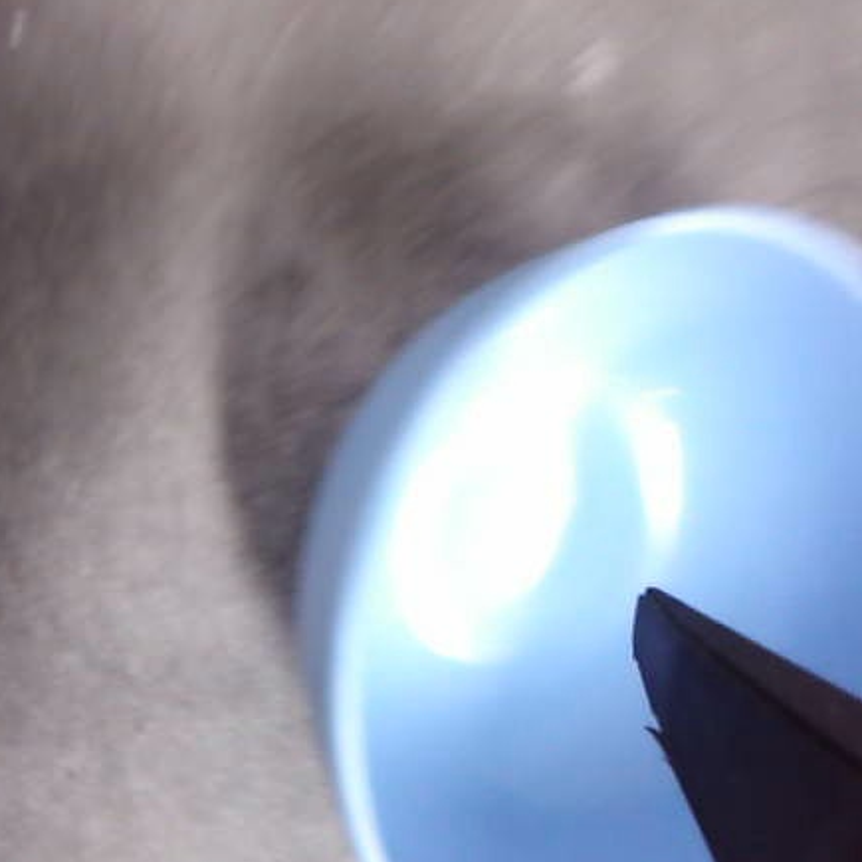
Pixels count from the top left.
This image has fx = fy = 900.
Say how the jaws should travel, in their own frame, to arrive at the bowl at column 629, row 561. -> 7.2 cm to the right, 3.4 cm down, 7.3 cm forward
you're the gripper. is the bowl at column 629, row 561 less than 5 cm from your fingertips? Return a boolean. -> false
